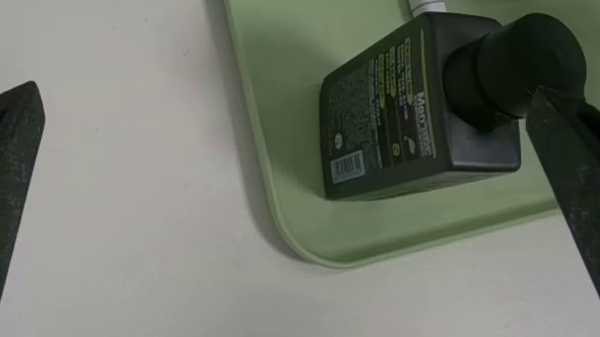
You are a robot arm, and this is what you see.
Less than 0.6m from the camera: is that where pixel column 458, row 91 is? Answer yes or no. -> Yes.
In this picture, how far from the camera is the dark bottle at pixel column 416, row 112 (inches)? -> 9.9in.
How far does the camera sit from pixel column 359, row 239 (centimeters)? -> 33.2cm.
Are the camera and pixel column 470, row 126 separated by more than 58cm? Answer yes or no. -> No.
